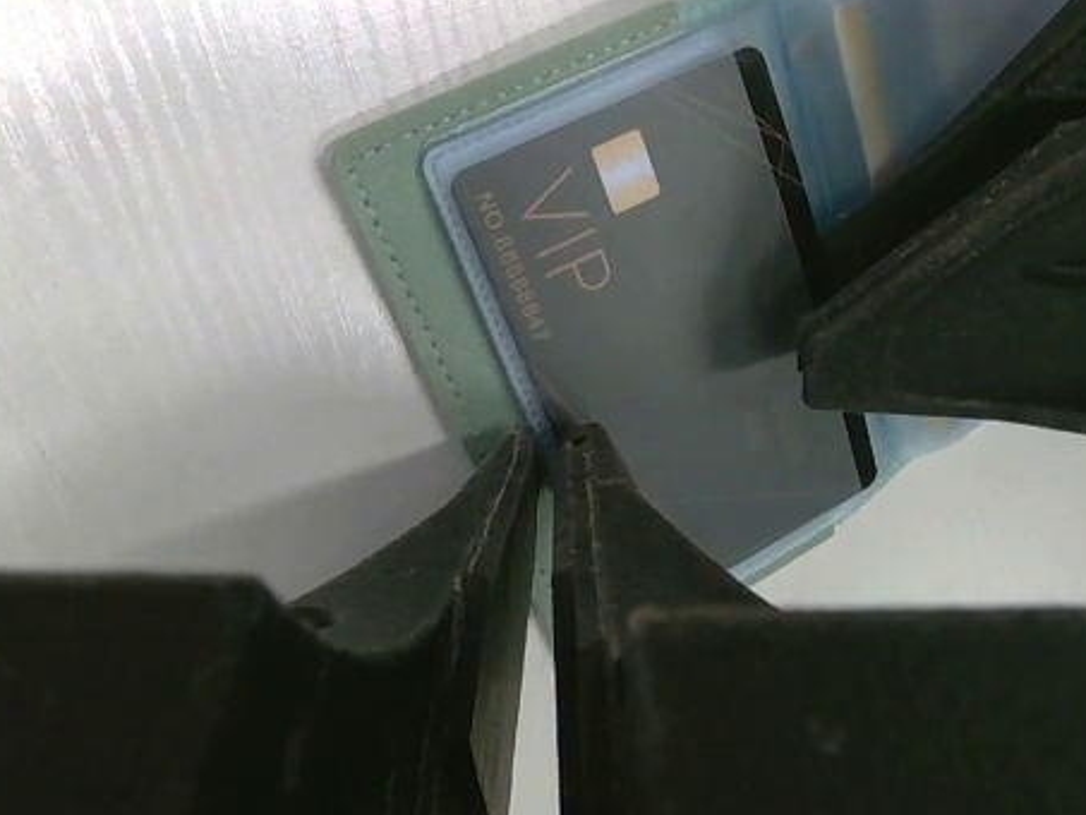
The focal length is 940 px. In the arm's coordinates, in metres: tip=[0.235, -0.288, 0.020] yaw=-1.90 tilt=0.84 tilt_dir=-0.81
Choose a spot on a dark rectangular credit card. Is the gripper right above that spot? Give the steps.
Dark rectangular credit card: pixel (634, 231)
Spot straight below the gripper: (542, 442)
Gap right in the picture ≈ 0.014 m
Gap up in the picture ≈ 0.033 m
Picture right, in the arm's axes = (cos(yaw), sin(yaw)) = (cos(-1.90), sin(-1.90)) = (-0.323, -0.946)
Picture up, in the arm's axes = (-sin(yaw), cos(yaw)) = (0.946, -0.323)
Move = gap right × picture right + gap up × picture up = 0.014 × (-0.323, -0.946) + 0.033 × (0.946, -0.323) = (0.027, -0.024) m
Goal = tip + move = (0.235, -0.288) + (0.027, -0.024) = (0.262, -0.312) m
Distance to move = √(0.027² + (-0.024)²) = 0.036 m
Lined up (within 0.02 m)? 0.036 ≥ 0.02, so no
